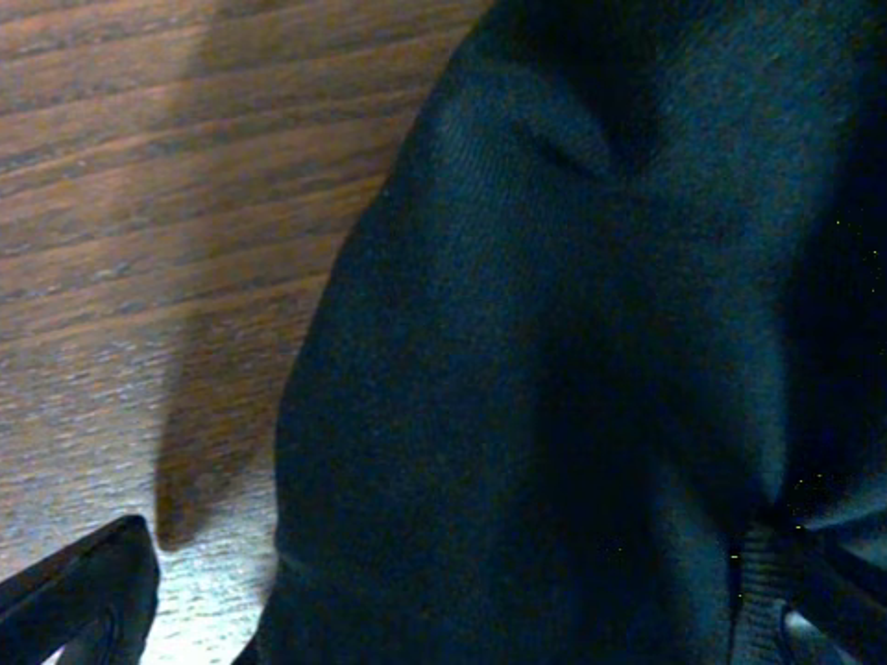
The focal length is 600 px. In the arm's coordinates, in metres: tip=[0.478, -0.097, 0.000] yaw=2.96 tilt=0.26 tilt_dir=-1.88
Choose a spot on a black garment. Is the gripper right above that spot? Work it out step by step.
Black garment: pixel (677, 338)
Going straight down, the gripper lands at: (444, 535)
Error right in the picture ≈ 0.036 m
Error up in the picture ≈ 0.033 m
Picture right, in the arm's axes = (cos(yaw), sin(yaw)) = (cos(2.96), sin(2.96)) = (-0.984, 0.181)
Picture up, in the arm's axes = (-sin(yaw), cos(yaw)) = (-0.181, -0.984)
Move = error right * picture right + error up * picture up = 0.036 * (-0.984, 0.181) + 0.033 * (-0.181, -0.984) = (-0.041, -0.026) m
Goal = tip + move = (0.478, -0.097) + (-0.041, -0.026) = (0.437, -0.123) m
Length of the move = sqrt((-0.041)^2 + (-0.026)^2) = 0.049 m
Lined up (within 0.02 m)? 0.049 >= 0.02, so no
